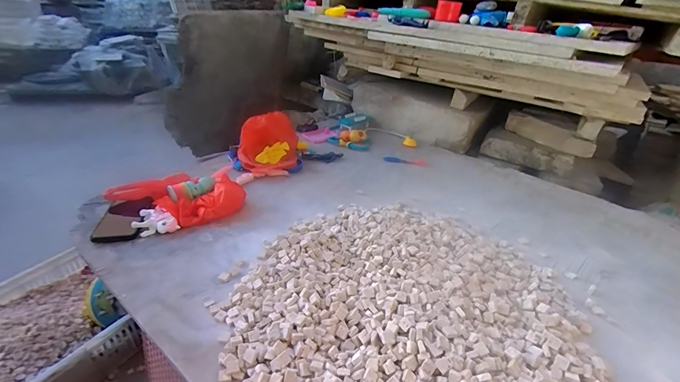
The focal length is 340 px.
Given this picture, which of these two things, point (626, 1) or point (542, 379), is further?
point (626, 1)

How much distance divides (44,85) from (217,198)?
193.4 centimetres

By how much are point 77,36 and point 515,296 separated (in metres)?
2.214

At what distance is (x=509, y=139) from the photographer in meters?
1.139

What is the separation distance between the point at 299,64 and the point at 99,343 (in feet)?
3.791

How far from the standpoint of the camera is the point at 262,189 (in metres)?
0.868

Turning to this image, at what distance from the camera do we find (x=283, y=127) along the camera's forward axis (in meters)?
0.953

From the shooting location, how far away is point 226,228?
726 mm

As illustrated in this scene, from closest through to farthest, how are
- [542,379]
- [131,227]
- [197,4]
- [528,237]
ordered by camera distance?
[542,379] < [131,227] < [528,237] < [197,4]

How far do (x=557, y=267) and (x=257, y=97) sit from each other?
109.3 cm

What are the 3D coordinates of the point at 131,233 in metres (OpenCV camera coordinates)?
(-0.406, 0.083, 0.663)

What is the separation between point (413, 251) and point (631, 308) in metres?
0.383

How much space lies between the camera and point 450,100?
117.2 cm

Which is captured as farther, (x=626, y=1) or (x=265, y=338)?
(x=626, y=1)

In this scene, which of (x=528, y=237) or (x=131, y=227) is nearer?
(x=131, y=227)

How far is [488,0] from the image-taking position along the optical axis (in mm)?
886

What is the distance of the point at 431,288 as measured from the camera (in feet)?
1.793

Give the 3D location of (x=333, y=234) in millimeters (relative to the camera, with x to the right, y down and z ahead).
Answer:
(-14, 90, 701)

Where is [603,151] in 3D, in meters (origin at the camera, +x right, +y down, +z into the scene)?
(0.989, -0.149, 1.283)

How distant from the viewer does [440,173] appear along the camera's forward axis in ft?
3.257

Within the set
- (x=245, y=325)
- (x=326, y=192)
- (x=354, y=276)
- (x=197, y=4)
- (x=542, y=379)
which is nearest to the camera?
(x=542, y=379)

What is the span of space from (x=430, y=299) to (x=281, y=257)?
27.6cm

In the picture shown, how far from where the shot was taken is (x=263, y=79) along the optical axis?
1399mm
